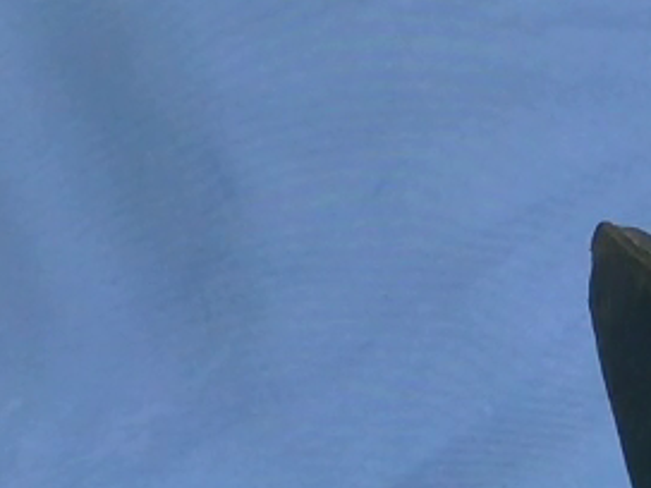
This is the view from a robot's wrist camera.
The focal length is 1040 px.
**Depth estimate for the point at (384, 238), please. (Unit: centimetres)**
31.8

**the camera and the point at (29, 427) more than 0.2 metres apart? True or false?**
true

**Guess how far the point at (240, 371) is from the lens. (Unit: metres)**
0.308

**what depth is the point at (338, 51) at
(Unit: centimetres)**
31.3

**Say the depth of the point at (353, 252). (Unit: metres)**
0.316

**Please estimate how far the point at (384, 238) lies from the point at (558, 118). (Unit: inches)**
2.8

